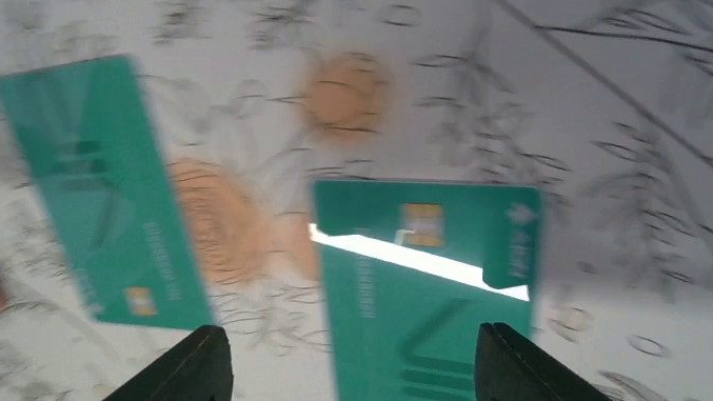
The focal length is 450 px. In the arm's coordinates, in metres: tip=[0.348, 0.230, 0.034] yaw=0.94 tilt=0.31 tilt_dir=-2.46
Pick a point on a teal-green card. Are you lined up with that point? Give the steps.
Teal-green card: pixel (73, 104)
Spot straight below the gripper: (387, 288)
Offset right in the image ≈ -0.089 m
Offset up in the image ≈ 0.045 m
Image right, in the arm's axes = (cos(yaw), sin(yaw)) = (cos(0.94), sin(0.94)) = (0.590, 0.808)
Image up, in the arm's axes = (-sin(yaw), cos(yaw)) = (-0.808, 0.590)
Move = offset right * image right + offset up * image up = -0.089 * (0.590, 0.808) + 0.045 * (-0.808, 0.590) = (-0.089, -0.045) m
New position = tip + move = (0.348, 0.230) + (-0.089, -0.045) = (0.259, 0.185) m
Length of the move = sqrt((-0.089)^2 + (-0.045)^2) = 0.100 m
Lined up (within 0.02 m)? 0.100 >= 0.02, so no
